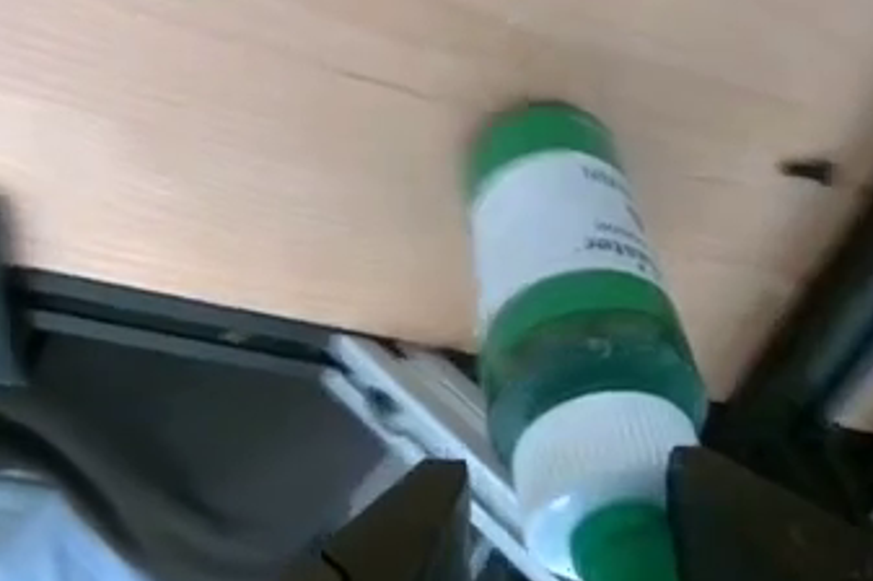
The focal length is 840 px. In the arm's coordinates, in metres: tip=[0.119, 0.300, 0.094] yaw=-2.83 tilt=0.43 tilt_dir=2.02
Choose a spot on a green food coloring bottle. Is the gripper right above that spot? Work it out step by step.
Green food coloring bottle: pixel (563, 307)
Where the gripper would land: (561, 408)
Offset right in the image: about 0.002 m
Offset up in the image: about 0.000 m
Image right, in the arm's axes = (cos(yaw), sin(yaw)) = (cos(-2.83), sin(-2.83)) = (-0.952, -0.307)
Image up, in the arm's axes = (-sin(yaw), cos(yaw)) = (0.307, -0.952)
Move = offset right * image right + offset up * image up = 0.002 * (-0.952, -0.307) + 0.000 * (0.307, -0.952) = (-0.002, -0.001) m
Target = tip + move = (0.119, 0.300) + (-0.002, -0.001) = (0.117, 0.299) m
Length of the move = sqrt((-0.002)^2 + (-0.001)^2) = 0.002 m
Lined up (within 0.02 m)? 0.002 < 0.02, so yes
